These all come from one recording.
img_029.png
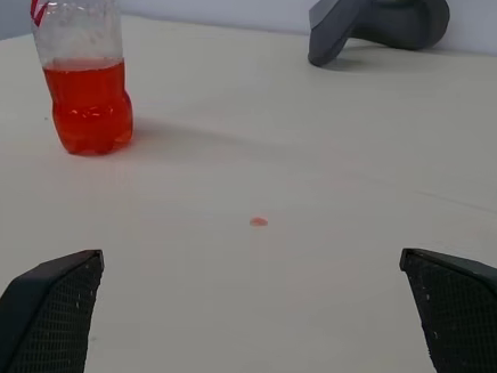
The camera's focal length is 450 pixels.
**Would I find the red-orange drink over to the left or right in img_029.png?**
Left

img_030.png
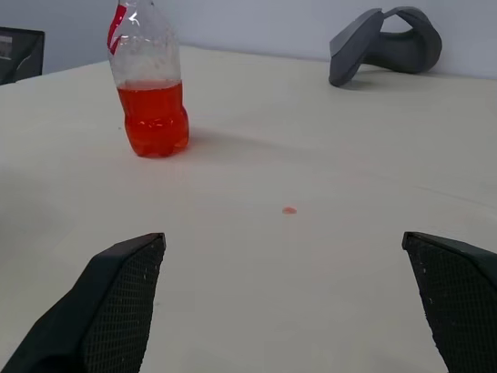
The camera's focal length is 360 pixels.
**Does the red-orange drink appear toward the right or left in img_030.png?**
Left

